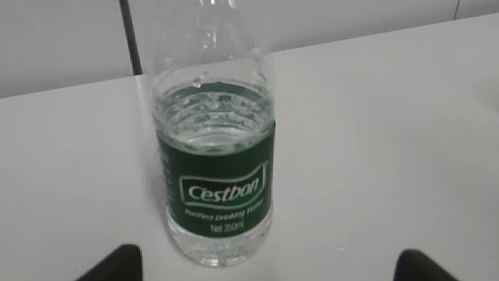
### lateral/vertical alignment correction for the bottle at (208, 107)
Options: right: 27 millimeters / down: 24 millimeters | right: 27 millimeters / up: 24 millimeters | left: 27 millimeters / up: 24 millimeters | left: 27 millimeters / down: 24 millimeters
left: 27 millimeters / up: 24 millimeters

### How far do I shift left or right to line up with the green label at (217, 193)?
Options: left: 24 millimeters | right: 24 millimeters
left: 24 millimeters

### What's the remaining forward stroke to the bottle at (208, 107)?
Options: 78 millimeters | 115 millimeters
78 millimeters

